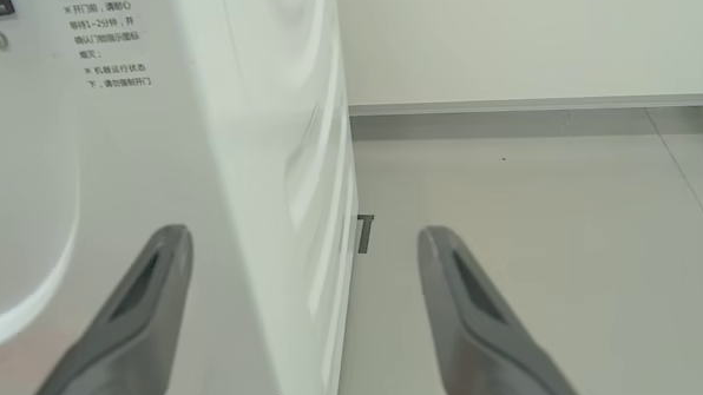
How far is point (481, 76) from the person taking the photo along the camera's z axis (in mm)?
927

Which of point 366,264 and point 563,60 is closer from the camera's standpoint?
point 366,264

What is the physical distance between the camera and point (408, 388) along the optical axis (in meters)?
0.630

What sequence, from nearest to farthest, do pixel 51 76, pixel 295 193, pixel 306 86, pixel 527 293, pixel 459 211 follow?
pixel 51 76, pixel 295 193, pixel 306 86, pixel 527 293, pixel 459 211

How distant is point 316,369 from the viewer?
19.23 inches

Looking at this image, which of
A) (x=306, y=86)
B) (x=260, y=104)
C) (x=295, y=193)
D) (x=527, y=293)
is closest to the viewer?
(x=260, y=104)

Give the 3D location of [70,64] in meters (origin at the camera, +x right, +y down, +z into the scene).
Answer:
(-0.123, -0.059, 0.243)

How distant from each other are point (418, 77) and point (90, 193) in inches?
28.06

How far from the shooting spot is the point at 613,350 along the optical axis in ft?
2.165

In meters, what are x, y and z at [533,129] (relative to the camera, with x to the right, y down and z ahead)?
(0.297, -0.115, 1.026)

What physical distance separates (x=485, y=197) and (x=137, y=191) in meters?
0.684

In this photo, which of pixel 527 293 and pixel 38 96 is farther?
pixel 527 293

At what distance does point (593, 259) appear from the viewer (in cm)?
77.5

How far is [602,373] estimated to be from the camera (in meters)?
0.638

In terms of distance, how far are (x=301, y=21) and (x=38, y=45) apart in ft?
0.818

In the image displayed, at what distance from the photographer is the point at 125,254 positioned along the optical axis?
0.308 metres

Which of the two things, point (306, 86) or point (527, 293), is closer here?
point (306, 86)

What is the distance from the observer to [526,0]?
86.0cm

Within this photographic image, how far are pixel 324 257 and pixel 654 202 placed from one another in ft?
1.754

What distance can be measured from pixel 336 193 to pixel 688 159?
1.911 feet

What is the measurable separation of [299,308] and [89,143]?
20.6 cm

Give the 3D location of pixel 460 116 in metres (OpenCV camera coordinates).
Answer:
(0.187, -0.147, 1.083)

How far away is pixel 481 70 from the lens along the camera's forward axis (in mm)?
920
